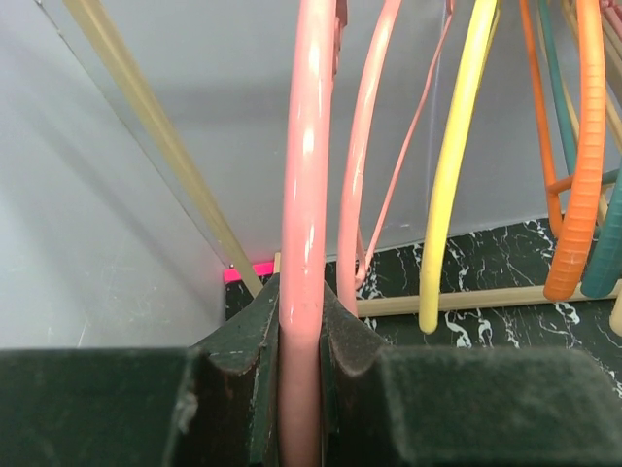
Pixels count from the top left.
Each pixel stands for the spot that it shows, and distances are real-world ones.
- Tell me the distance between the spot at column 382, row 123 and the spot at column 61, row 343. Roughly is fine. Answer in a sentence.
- The spot at column 61, row 343 lies at a distance from the spot at column 382, row 123 of about 46 cm.
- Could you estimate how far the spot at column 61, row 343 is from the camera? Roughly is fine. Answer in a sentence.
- From where the picture was taken, the spot at column 61, row 343 is about 34 cm away.
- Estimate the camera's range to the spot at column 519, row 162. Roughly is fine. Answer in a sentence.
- The distance from the camera to the spot at column 519, row 162 is 61 cm.
